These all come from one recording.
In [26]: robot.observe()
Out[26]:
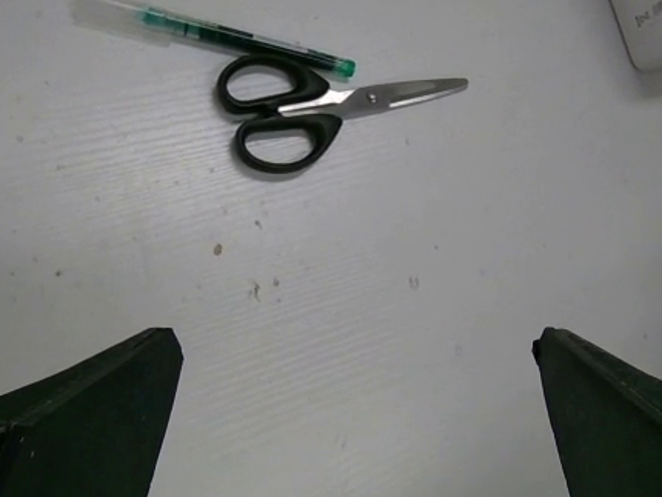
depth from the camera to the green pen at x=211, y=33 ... 318 mm
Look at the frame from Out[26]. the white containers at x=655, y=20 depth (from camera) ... 412 mm
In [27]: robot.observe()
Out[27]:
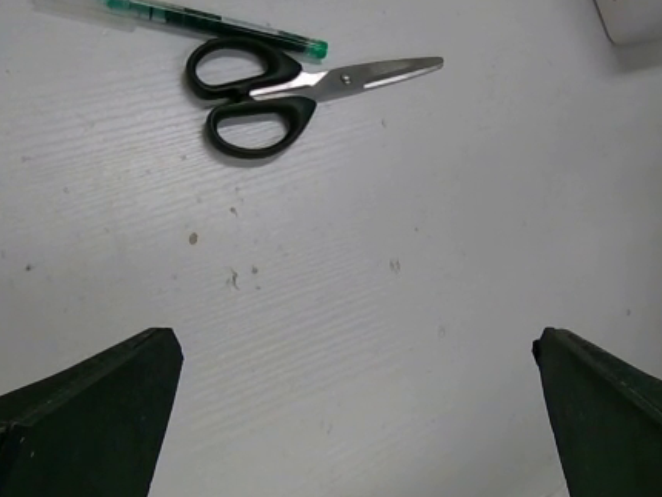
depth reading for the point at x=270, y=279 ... 305 mm
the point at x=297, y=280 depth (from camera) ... 311 mm
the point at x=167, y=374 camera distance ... 145 mm
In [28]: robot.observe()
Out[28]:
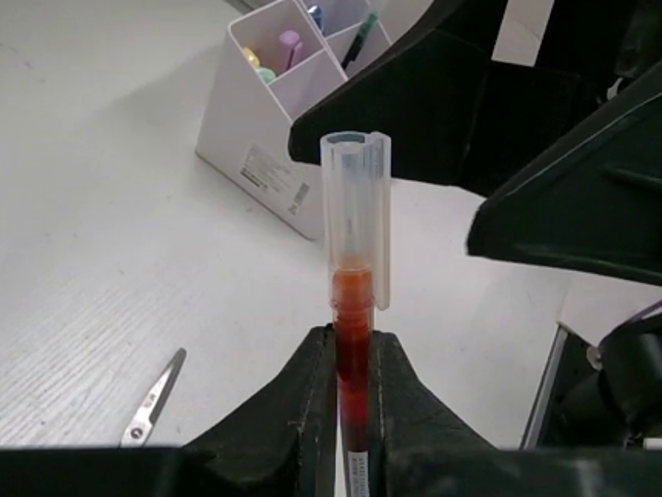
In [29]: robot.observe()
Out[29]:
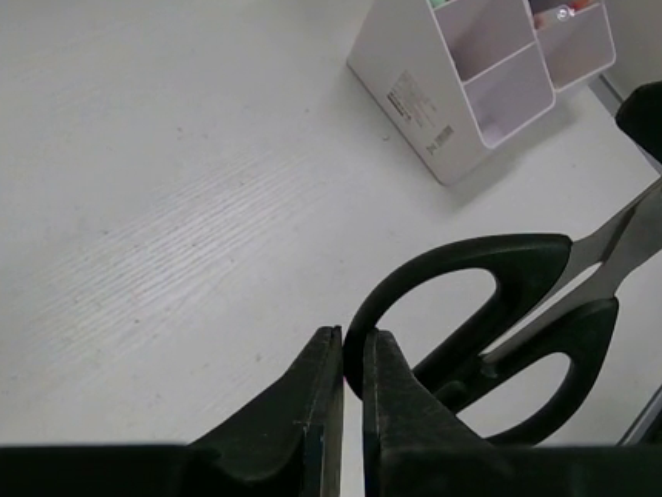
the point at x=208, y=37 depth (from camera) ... 489 mm
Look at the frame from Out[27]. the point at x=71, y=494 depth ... 101 mm
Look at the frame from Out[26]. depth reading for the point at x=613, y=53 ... 434 mm
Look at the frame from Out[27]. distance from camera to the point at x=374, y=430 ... 309 mm
